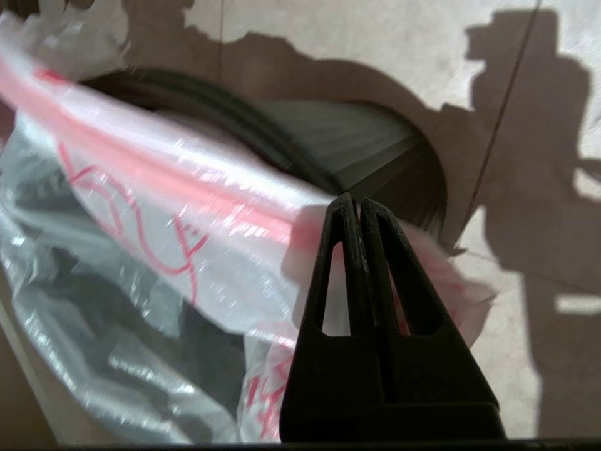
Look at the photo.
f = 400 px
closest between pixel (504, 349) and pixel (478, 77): Pixel (478, 77)
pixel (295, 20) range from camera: 0.388 m
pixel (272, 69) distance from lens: 0.413 m
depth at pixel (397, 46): 0.358 m
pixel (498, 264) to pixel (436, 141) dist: 0.134 m
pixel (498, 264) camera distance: 0.381 m
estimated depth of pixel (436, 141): 0.369 m
